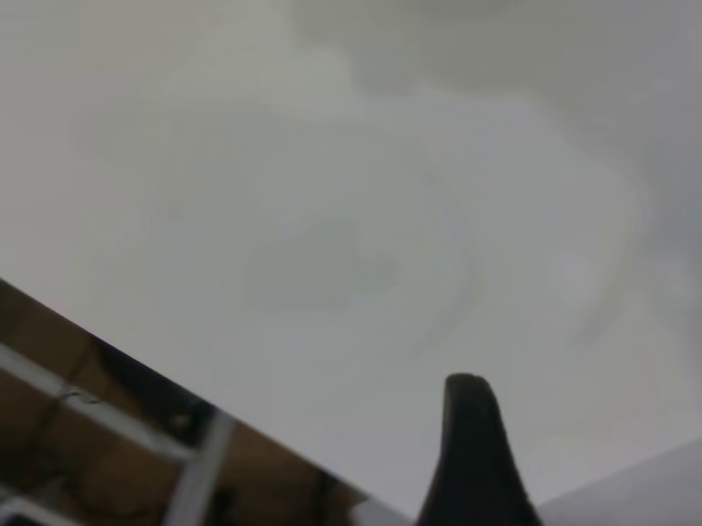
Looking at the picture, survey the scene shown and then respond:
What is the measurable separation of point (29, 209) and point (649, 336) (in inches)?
13.75

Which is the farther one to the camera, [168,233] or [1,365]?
[1,365]

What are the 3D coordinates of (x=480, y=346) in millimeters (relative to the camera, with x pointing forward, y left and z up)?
(389, -71, -44)

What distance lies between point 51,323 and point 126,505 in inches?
24.40

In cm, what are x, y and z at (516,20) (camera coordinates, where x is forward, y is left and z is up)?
(27.9, -6.5, 10.4)

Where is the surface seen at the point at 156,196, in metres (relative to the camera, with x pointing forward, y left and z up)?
(0.362, 0.108, 0.040)

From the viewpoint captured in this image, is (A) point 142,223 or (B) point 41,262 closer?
(A) point 142,223

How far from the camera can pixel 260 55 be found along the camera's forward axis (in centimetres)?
30.6

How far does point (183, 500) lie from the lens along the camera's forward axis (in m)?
1.222

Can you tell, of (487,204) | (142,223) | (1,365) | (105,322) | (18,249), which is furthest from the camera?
(1,365)

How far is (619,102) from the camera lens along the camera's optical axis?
0.292 meters

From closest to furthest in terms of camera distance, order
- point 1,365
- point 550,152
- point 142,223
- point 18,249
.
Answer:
1. point 550,152
2. point 142,223
3. point 18,249
4. point 1,365

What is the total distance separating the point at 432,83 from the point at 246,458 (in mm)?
1496

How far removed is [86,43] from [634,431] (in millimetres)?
370

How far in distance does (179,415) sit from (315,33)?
1.263m

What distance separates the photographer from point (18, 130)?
0.351m

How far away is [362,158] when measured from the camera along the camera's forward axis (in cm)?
32.8

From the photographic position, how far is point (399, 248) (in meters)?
0.356

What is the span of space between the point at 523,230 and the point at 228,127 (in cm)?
15.5

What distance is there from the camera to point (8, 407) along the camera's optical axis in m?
1.661

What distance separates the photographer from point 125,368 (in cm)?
135.1

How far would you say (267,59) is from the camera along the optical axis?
0.306 metres

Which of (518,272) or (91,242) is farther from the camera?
(91,242)
